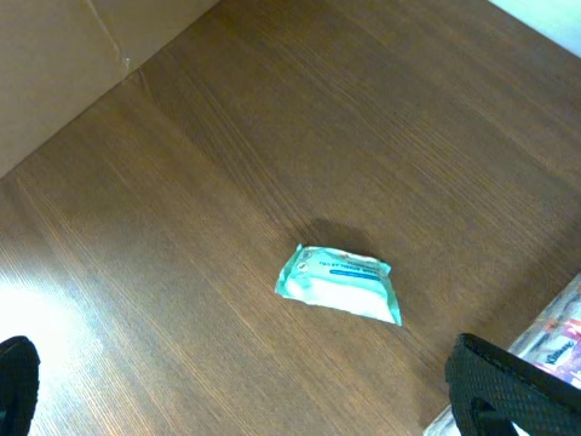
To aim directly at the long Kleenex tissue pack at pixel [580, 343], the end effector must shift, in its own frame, down.
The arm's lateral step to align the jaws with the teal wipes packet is 7.8 centimetres to the right.
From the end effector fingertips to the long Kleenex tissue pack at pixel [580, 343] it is 38.3 centimetres.
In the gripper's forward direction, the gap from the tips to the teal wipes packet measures 25.4 centimetres.
